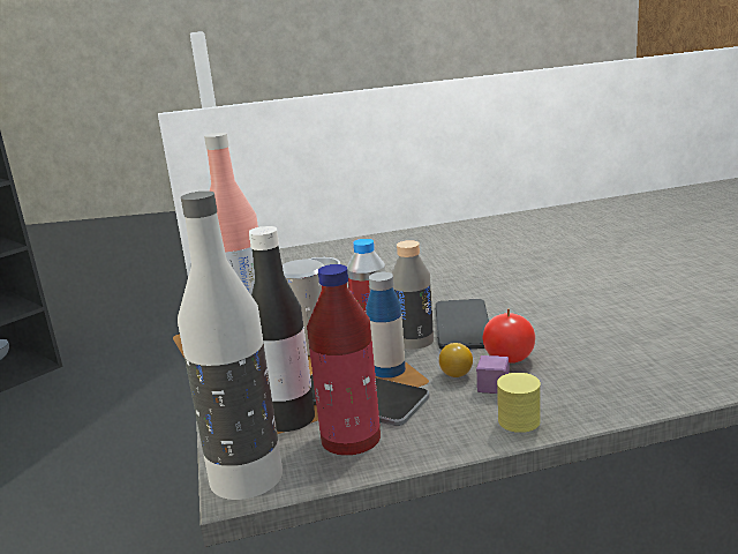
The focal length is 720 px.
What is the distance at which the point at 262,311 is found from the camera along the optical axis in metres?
0.78

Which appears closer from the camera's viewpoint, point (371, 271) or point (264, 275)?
point (264, 275)

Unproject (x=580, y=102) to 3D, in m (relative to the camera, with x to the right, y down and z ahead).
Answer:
(0.439, -0.363, 1.505)

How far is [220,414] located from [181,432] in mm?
1417

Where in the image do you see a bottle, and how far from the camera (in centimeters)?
[385,327], 89.7 centimeters

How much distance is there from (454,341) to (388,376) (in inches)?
4.72

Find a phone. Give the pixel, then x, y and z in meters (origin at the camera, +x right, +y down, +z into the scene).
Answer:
(461, 322), at (0.133, 0.065, 1.040)

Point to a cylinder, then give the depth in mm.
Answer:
[519,402], 773 mm

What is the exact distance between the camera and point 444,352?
0.90m

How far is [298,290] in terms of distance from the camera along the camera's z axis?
0.96 m

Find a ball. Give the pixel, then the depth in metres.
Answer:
[456, 360], 0.886 metres

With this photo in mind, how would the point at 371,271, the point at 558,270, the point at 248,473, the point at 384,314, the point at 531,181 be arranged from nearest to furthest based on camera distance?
1. the point at 248,473
2. the point at 384,314
3. the point at 371,271
4. the point at 558,270
5. the point at 531,181

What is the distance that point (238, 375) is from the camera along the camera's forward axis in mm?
674

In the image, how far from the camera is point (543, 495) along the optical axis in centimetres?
163.7

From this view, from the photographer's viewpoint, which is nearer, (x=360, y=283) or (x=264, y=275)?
(x=264, y=275)

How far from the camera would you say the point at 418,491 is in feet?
2.42

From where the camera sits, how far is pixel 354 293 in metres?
1.06

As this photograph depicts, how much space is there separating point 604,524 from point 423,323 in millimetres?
835

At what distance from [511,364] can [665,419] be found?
204 mm

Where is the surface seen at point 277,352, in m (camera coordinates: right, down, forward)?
(-0.100, 0.082, 0.790)

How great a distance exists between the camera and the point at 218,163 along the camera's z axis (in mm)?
956
